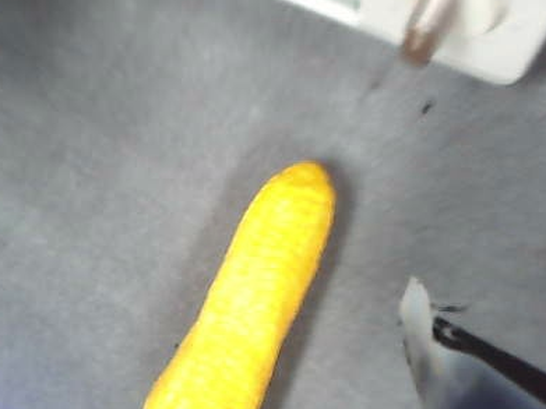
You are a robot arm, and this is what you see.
does the corn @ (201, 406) fall within 9 in of gripper tips
(Y/N)
Answer:
Y.
